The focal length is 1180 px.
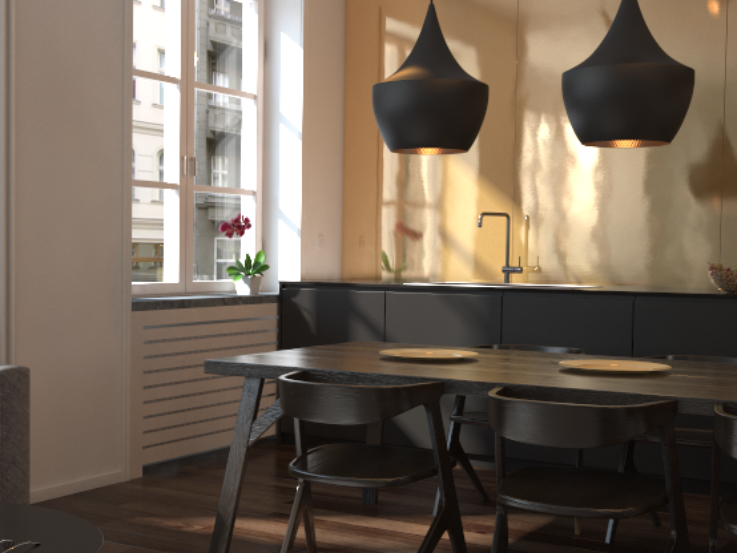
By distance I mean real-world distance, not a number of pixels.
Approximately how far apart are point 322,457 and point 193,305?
6.92 feet

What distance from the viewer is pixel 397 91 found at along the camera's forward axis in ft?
13.2

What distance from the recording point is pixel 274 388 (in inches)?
248

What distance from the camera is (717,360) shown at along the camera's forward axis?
4.59 m

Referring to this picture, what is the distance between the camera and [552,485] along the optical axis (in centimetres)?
337

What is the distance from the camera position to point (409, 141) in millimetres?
4070

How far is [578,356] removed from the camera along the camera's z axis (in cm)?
436

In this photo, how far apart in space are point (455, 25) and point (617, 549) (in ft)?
10.9

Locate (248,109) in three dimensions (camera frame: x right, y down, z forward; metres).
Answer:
(-2.92, -4.03, 28.40)

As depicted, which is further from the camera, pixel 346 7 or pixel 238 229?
pixel 346 7

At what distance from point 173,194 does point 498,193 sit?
10415 millimetres

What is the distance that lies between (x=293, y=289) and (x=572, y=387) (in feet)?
9.98

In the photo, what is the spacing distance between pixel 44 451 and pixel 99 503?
0.32m

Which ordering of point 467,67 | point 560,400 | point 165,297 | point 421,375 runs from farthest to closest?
point 467,67
point 165,297
point 421,375
point 560,400

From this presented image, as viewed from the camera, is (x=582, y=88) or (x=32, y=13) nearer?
(x=582, y=88)

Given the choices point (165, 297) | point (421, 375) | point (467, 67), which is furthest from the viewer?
point (467, 67)

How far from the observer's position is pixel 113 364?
5167 millimetres

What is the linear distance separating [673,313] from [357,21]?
2.66 meters

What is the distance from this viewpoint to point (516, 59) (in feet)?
21.0

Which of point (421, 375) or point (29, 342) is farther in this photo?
point (29, 342)

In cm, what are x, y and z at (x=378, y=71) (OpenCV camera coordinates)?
(5, -117, 678)

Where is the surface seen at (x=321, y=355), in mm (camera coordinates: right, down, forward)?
(-171, 285, 4225)

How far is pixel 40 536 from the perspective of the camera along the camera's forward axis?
2.33 meters
